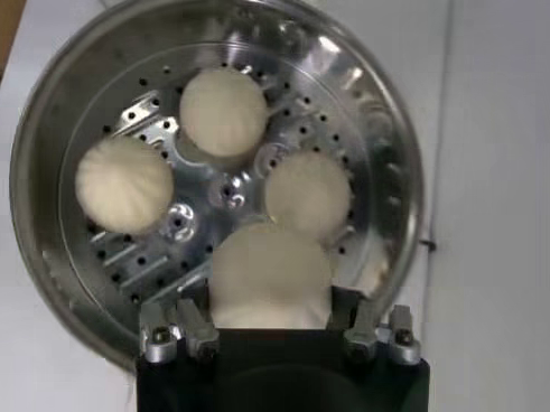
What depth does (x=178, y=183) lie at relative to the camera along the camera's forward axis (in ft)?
1.060

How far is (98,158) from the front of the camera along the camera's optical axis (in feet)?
0.887

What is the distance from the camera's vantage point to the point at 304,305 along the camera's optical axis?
0.212m

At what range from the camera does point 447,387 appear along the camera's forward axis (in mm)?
463

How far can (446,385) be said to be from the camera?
1.520ft

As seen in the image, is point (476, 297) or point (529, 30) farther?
point (529, 30)

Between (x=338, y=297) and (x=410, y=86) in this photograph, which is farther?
(x=410, y=86)

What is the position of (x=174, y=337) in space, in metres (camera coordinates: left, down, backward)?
(0.041, 0.054, -0.147)

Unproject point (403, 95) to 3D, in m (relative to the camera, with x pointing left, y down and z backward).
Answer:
(-0.192, -0.165, -0.561)

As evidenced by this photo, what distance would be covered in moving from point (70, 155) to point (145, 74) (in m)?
0.099

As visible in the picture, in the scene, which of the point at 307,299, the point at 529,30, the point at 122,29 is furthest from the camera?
the point at 529,30

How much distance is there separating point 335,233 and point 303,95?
13.8 cm

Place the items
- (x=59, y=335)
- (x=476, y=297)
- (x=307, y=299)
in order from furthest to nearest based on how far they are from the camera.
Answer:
(x=476, y=297)
(x=59, y=335)
(x=307, y=299)

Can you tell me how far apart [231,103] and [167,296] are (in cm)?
17.1

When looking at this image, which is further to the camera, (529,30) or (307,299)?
(529,30)

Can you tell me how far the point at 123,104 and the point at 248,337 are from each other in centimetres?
25.4

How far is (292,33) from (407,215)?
182 mm

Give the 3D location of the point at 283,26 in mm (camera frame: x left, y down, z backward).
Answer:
(-7, -154, -315)

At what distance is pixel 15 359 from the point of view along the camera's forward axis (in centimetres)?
39.6

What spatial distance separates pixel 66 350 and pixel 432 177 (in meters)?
0.535

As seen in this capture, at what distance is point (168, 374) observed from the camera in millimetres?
135

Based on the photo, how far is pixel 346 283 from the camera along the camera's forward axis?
1.112 ft

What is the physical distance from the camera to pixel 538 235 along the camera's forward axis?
0.500 meters
